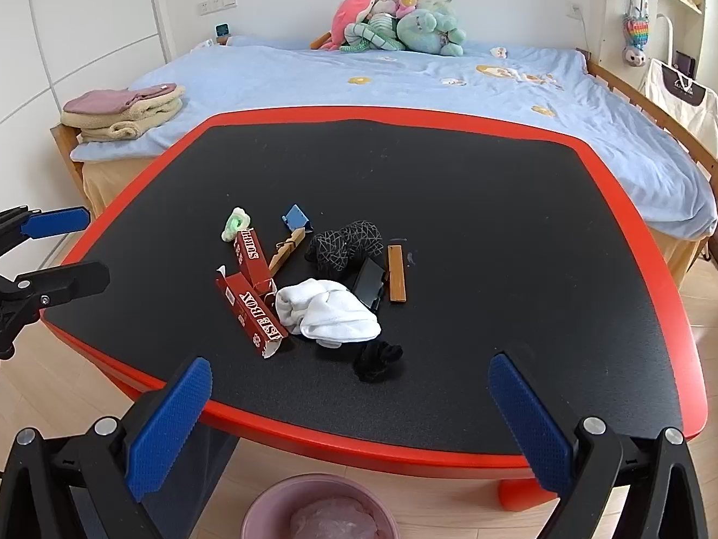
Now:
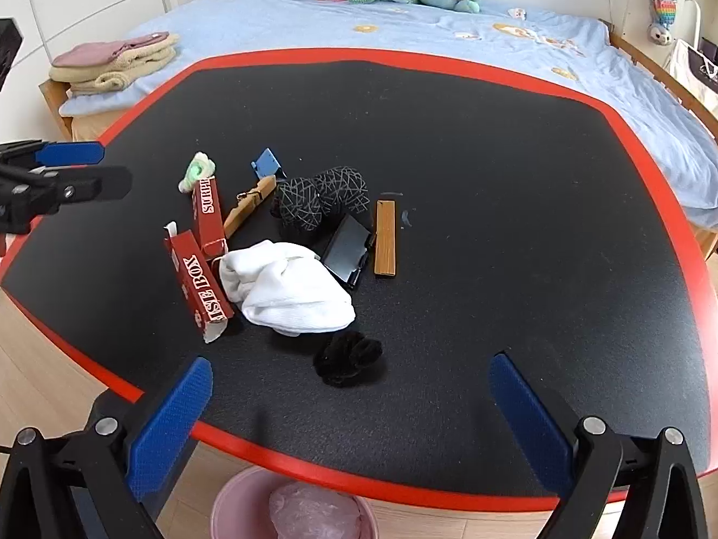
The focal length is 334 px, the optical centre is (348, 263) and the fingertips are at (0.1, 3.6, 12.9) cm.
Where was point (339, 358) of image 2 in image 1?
[372, 359]
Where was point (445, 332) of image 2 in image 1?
[446, 340]
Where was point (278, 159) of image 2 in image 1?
[305, 214]
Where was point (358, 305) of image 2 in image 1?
[381, 323]
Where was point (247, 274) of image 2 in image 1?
[299, 303]
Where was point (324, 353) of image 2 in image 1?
[361, 357]
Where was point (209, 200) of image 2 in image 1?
[252, 248]
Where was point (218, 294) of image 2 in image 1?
[273, 320]
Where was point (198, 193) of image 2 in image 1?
[242, 242]
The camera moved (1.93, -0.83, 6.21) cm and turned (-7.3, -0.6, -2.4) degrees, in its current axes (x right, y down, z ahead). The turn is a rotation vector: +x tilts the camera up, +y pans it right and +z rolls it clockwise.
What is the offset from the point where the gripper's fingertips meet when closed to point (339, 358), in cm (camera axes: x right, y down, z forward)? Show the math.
Same point in image 1: (372, 359)
Lens distortion: small
With the camera's turn undone = (372, 359) rotated by (7.3, 0.6, 2.4) degrees = (372, 315)
Shift in y = 315 - 358 = -43 px
Pixels from centre = 315 - 263 = 52 px
Depth = (focal length * move down - pixels from centre * move ahead) / shift = (334 * (-0.83) - 52 * 6.21) / (-43) = (-277.22 - 322.92) / (-43) = -600.14 / (-43) = 14.0 cm
Right of the camera = (x - centre x) * depth / focal length = (339 - 348) * 14.0 / 334 = -0.4 cm
Down from the camera = (y - centre y) * depth / focal length = (358 - 263) * 14.0 / 334 = 4.0 cm
From the fingertips = (right, down, depth) - fingertips = (-0.4, 4.0, 14.0) - (0.1, 3.6, 12.9) = (-0.5, 0.4, 1.1) cm
Between the fingers? maybe
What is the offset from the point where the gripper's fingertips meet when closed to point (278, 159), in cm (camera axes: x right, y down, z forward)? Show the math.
Same point in image 1: (305, 214)
Lens distortion: too large to triangulate
Depth ~ 26.7 cm
Right of the camera ~ -5.9 cm
Down from the camera ~ -8.7 cm
From the fingertips = (right, down, depth) - fingertips = (-5.9, -8.7, 26.7) - (0.1, 3.6, 12.9) = (-6.0, -12.3, 13.8) cm
Between the fingers? no
